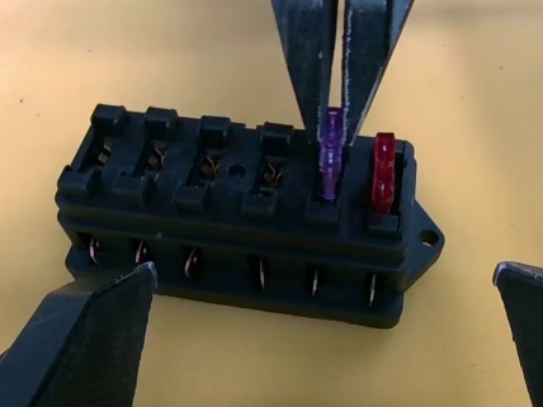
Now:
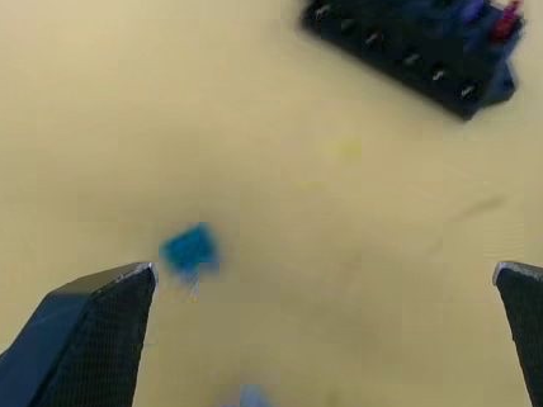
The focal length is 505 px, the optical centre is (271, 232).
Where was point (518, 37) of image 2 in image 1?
[411, 172]
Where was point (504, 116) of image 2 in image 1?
[440, 277]
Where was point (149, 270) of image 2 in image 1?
on the gripper
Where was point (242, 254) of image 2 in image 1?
out of view
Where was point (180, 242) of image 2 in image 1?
out of view
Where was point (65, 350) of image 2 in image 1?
on the gripper
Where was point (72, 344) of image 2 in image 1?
on the gripper
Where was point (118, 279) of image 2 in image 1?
on the gripper
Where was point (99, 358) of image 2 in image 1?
on the gripper
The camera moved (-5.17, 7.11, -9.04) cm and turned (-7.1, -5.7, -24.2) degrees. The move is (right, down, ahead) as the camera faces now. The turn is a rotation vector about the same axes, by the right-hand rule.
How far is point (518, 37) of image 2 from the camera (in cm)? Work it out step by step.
In image 1: (411, 172)
Lens distortion: small
With the camera's turn undone = (411, 172) rotated by (7.1, 5.7, 24.2) degrees = (495, 183)
Parallax in y = 183 - 37 = 146 px
Pixels from centre = 183 - 232 = -49 px
Depth = (focal length * move down - pixels from centre * move ahead) / parallax = (505 * 7.11 - (-49) * (-9.04)) / 146 = (3590.55 - 442.96) / 146 = 3147.59 / 146 = 21.6 cm
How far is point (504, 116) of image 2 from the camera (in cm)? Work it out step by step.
In image 1: (440, 277)
Lens distortion: small
With the camera's turn undone = (440, 277) rotated by (7.1, 5.7, 24.2) degrees = (473, 294)
Parallax in y = 294 - 116 = 178 px
Pixels from centre = 294 - 232 = 62 px
Depth = (focal length * move down - pixels from centre * move ahead) / parallax = (505 * 7.11 - 62 * (-9.04)) / 178 = (3590.55 - (-560.48)) / 178 = 4151.03 / 178 = 23.3 cm
